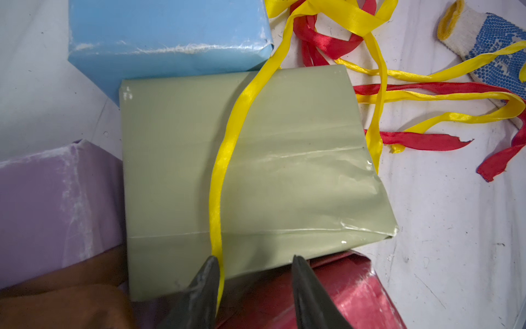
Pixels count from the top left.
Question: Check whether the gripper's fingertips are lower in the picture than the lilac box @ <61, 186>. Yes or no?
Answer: Yes

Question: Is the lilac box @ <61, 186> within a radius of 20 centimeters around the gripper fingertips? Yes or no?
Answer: Yes

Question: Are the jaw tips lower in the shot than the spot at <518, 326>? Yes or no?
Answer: No

